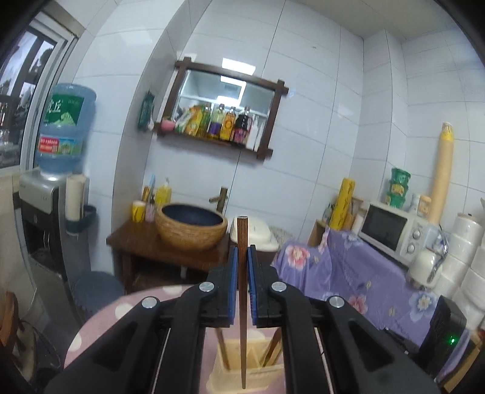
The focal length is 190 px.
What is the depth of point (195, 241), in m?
0.806
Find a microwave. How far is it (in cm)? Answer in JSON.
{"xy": [391, 230], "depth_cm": 76.0}
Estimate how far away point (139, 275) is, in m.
0.876
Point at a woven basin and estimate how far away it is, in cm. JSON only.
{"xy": [190, 230], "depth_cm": 78.0}
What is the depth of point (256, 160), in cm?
119.3
